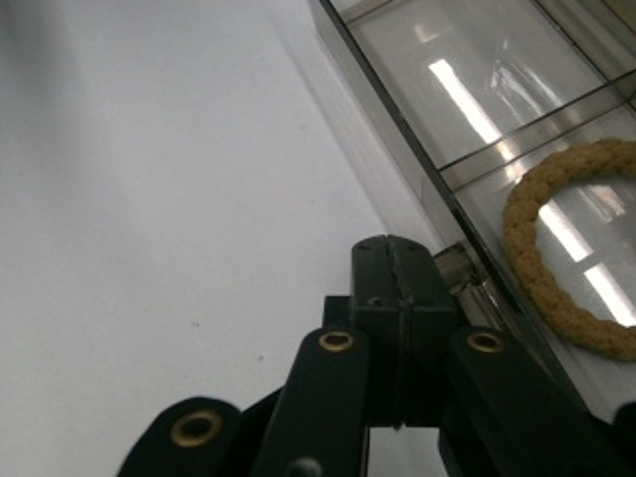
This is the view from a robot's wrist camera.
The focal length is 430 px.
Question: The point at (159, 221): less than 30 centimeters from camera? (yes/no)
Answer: yes

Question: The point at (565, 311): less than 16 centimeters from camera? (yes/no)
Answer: yes

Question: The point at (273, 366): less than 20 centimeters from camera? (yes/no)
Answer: yes

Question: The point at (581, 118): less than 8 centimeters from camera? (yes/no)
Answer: no

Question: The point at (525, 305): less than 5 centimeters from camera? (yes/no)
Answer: no

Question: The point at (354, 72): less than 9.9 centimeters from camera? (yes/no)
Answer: no

